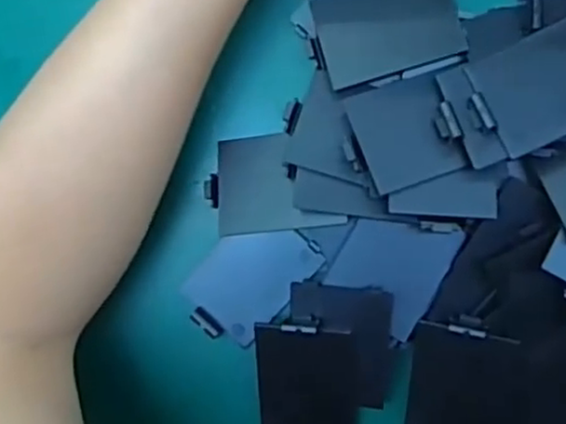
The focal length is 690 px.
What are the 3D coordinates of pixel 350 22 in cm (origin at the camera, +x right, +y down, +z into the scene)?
(3.0, -8.5, 31.1)

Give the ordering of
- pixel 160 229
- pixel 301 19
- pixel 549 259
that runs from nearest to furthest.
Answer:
pixel 549 259 → pixel 301 19 → pixel 160 229

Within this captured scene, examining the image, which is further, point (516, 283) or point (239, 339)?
point (239, 339)

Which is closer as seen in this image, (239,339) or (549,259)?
(549,259)

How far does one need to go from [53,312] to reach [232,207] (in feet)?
0.292

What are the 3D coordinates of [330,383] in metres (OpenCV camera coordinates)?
(0.022, 0.080, 0.318)

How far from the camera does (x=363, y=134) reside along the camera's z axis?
302 millimetres

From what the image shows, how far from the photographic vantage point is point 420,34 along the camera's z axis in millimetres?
304

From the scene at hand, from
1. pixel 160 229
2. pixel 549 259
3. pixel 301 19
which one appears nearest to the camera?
pixel 549 259

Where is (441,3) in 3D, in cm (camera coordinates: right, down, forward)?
(7.0, -9.2, 30.3)

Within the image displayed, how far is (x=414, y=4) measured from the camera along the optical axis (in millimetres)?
306

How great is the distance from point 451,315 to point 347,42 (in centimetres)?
13.0

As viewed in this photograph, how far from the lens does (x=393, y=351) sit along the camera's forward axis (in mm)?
312

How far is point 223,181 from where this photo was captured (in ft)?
1.056

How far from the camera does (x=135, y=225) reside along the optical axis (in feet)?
1.028

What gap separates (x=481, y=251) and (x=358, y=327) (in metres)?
0.064

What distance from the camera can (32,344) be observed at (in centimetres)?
28.0

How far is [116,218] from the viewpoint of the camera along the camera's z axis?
30.3 centimetres

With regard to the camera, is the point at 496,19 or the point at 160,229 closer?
the point at 496,19

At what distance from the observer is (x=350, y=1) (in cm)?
31.2

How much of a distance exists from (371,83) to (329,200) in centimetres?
5.6

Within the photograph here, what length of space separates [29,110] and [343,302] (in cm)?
15.3

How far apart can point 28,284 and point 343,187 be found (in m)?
0.135
